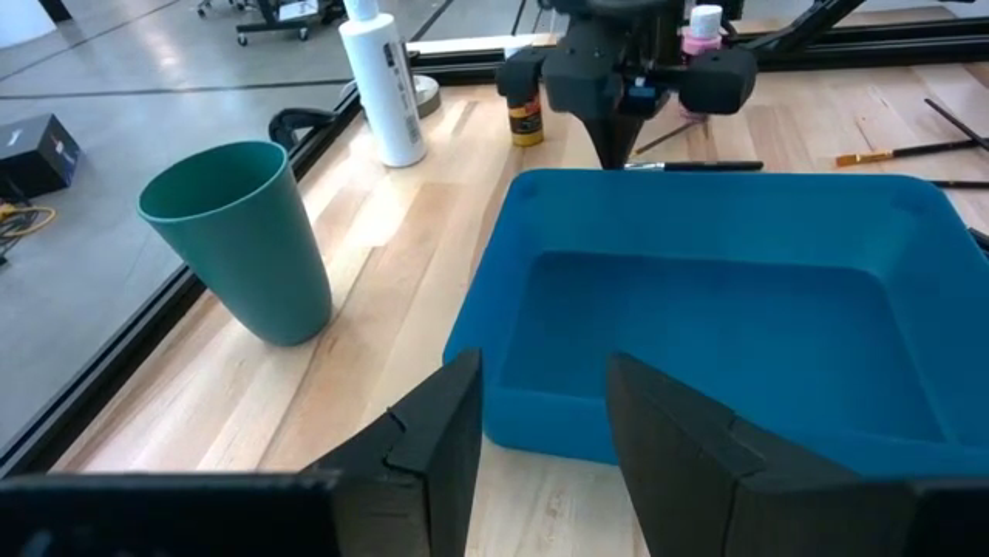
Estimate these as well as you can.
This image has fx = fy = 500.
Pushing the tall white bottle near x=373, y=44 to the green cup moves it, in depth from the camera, closer
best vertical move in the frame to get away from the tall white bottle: down
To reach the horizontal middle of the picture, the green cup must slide right.
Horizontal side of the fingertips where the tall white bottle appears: left
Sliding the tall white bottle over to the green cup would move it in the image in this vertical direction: down.
